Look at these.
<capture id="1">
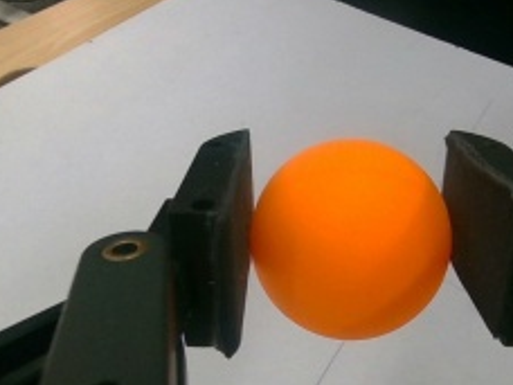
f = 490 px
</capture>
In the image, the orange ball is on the right.
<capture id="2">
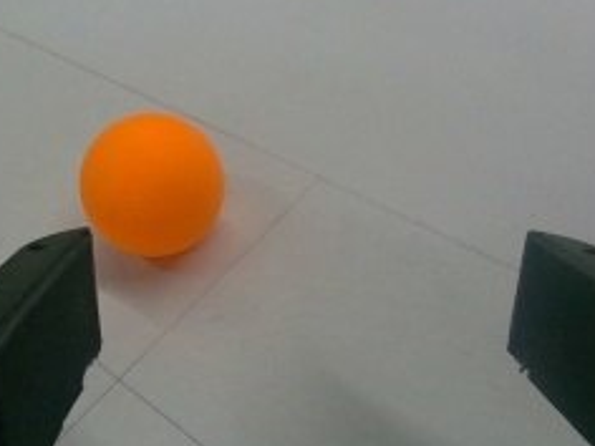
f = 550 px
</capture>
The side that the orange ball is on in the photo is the left.
